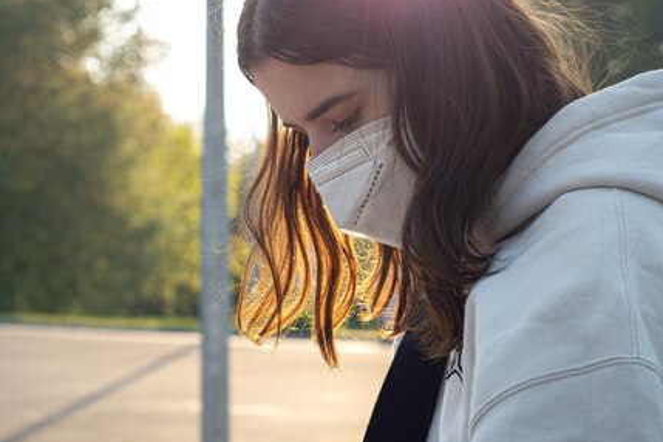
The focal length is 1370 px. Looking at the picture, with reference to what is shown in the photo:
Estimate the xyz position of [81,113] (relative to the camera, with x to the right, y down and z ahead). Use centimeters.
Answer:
(-554, -238, 3027)

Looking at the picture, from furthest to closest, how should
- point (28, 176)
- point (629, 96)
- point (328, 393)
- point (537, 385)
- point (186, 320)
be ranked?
point (28, 176)
point (186, 320)
point (328, 393)
point (629, 96)
point (537, 385)

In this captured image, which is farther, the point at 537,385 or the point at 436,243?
the point at 436,243

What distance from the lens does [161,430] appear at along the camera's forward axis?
9.41 meters

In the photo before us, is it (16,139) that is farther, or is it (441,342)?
(16,139)

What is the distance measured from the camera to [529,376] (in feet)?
4.25

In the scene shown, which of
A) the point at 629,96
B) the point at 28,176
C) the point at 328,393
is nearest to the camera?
the point at 629,96

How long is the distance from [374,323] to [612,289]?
1214 mm

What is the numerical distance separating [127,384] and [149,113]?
2074 centimetres

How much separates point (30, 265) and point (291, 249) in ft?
98.5

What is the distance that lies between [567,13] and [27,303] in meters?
30.3

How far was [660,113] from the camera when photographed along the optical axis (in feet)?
4.99

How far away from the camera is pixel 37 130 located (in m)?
30.5

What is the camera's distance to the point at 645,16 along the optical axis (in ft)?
127

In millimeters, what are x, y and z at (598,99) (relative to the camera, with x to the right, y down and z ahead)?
(297, -135, 1529)

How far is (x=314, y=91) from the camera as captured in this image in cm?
172

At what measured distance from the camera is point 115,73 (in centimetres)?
3136

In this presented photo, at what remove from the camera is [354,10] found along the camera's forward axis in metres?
1.68

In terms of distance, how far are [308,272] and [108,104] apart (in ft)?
95.5

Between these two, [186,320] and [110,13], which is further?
[110,13]

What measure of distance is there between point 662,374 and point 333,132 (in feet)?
1.98

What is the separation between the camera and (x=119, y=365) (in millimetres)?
13283

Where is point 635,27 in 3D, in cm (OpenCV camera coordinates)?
(67, -43, 305)
